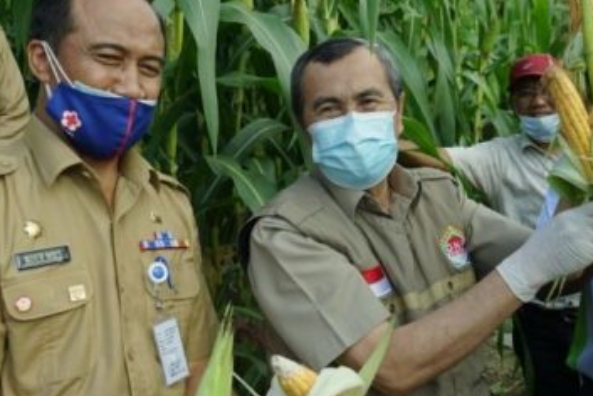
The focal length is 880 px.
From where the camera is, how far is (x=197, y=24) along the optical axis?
1947 mm

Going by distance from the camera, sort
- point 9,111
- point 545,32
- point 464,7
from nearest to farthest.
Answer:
point 9,111
point 545,32
point 464,7

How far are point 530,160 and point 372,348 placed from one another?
154cm

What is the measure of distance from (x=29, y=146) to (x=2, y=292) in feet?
0.94

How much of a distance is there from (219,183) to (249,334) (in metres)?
0.52

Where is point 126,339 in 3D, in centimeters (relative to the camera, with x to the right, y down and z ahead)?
(-30, 25, 158)

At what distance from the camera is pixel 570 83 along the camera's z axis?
125cm

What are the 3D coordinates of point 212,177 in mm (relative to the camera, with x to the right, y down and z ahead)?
(-246, -63, 2584)

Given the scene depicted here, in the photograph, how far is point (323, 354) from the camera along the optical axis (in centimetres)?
164

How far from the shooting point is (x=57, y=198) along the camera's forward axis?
1559 mm

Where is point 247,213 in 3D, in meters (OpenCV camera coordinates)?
(-0.15, 0.05, 2.68)

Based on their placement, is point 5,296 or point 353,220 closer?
point 5,296

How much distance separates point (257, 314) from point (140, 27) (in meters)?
1.18

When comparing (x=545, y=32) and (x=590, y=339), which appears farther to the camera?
(x=545, y=32)

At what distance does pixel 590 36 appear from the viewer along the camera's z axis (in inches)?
47.5

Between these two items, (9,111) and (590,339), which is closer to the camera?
(590,339)

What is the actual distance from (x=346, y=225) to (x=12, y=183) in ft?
2.16

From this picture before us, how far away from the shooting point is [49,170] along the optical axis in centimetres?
155

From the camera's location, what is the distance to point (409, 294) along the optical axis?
5.86 ft

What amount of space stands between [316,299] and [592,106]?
64 centimetres

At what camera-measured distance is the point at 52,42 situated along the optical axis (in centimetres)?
162

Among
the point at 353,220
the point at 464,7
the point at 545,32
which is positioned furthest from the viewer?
the point at 464,7

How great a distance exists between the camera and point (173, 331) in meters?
1.63
